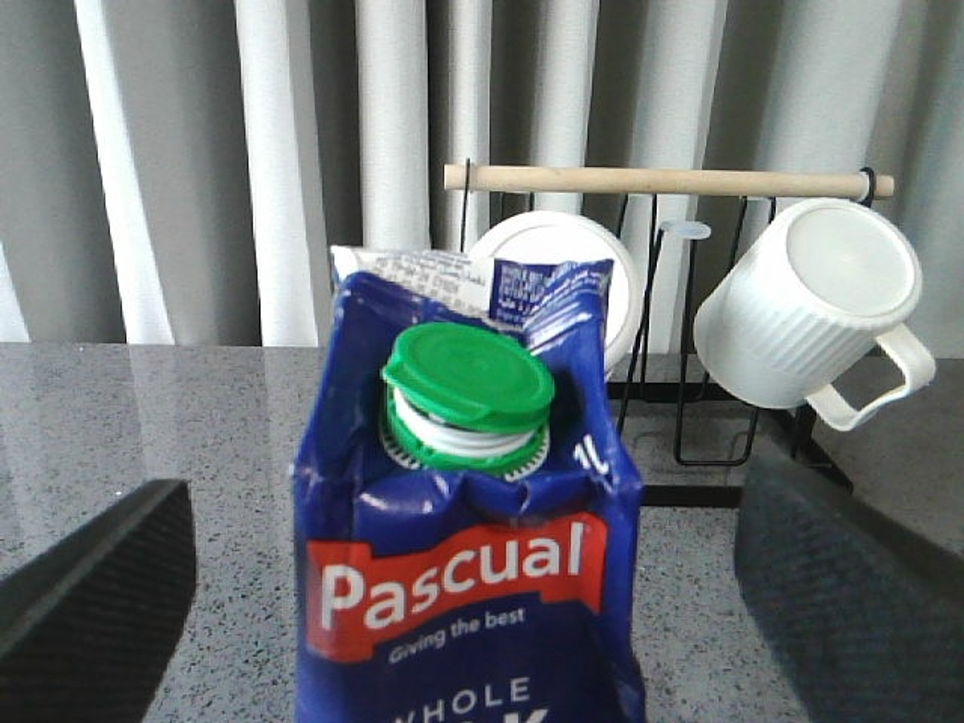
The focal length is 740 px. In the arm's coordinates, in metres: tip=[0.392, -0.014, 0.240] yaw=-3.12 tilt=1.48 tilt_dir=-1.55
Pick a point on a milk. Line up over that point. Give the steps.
Milk: pixel (475, 589)
Spot straight below the gripper: (471, 654)
Error right in the picture ~ 0.000 m
Error up in the picture ~ 0.006 m
Picture right, in the arm's axes = (cos(yaw), sin(yaw)) = (cos(-3.12), sin(-3.12)) = (-1.000, -0.022)
Picture up, in the arm's axes = (-sin(yaw), cos(yaw)) = (0.022, -1.000)
Move = error right * picture right + error up * picture up = 0.000 * (-1.000, -0.022) + 0.006 * (0.022, -1.000) = (0.000, -0.006) m
Target = tip + move = (0.392, -0.014) + (0.000, -0.006) = (0.392, -0.020) m
Length of the move = sqrt(0.000**2 + (-0.006)**2) = 0.006 m
Lined up to begin with (within 0.02 m)? 0.006 < 0.02, so yes
